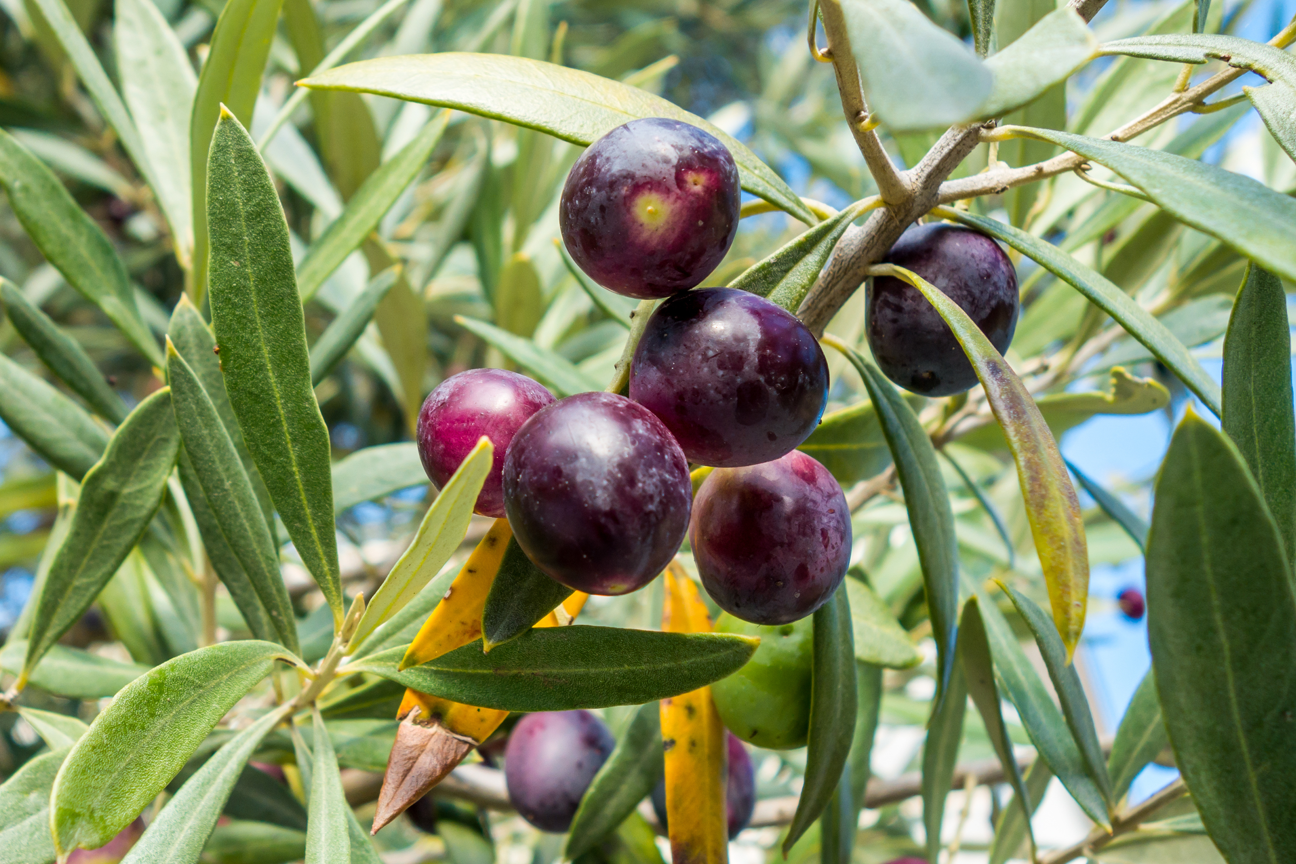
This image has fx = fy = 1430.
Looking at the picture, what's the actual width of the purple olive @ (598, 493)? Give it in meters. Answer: 0.018 meters
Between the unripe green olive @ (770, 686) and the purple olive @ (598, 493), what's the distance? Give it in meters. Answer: 0.075 meters
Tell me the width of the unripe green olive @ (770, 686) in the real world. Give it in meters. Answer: 0.016 meters
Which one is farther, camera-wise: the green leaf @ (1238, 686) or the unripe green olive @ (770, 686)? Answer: the unripe green olive
